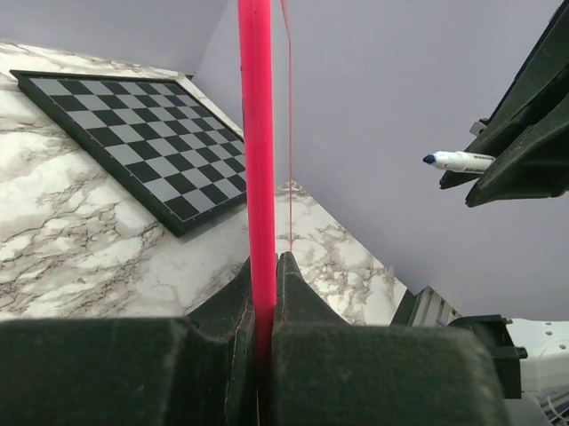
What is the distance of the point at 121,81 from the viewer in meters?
0.583

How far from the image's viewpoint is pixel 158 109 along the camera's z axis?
0.584 meters

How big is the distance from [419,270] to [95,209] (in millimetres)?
598

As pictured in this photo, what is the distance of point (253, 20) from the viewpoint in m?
0.063

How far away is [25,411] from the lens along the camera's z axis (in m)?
0.029

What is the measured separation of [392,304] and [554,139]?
1.505 feet

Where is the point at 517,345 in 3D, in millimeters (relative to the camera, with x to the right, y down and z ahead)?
(245, 137, 366)

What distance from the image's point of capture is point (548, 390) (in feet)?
1.178

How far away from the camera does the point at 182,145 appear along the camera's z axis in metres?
0.545

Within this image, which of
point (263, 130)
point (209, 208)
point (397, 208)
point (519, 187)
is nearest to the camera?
point (263, 130)

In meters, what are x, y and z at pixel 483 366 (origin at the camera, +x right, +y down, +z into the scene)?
(0.018, 0.014, 0.032)

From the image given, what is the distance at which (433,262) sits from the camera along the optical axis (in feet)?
2.286

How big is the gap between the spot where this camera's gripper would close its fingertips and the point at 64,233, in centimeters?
28.7

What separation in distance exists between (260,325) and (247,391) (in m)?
0.019

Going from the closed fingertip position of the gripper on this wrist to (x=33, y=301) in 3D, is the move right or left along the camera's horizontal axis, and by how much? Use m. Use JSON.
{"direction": "left", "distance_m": 0.201}

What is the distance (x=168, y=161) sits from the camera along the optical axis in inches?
19.44

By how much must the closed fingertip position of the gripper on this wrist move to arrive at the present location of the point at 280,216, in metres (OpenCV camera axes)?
(-0.005, -0.019, 0.452)

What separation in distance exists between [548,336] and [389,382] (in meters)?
0.444

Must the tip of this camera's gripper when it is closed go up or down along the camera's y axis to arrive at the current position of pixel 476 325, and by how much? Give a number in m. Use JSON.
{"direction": "down", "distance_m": 0.108}

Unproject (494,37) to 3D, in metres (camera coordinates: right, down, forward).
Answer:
(0.343, -0.297, 0.568)

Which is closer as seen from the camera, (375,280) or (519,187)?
(519,187)

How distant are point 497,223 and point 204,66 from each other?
0.735 m

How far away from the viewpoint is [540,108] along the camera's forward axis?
0.626 ft

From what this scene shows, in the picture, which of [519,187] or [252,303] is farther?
[519,187]

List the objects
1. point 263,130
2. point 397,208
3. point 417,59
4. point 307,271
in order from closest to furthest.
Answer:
point 263,130
point 307,271
point 417,59
point 397,208

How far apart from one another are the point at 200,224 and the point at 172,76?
495 millimetres
